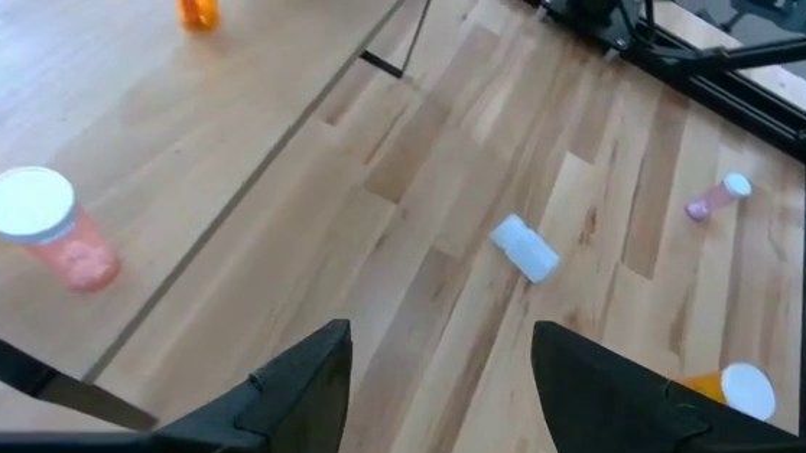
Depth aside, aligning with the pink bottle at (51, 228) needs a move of 5.1 inches to the left and 0.5 inches up.
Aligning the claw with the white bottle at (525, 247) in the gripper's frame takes 3.7 inches to the right and 3.0 inches down.
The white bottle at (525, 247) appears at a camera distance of 16.7 inches.
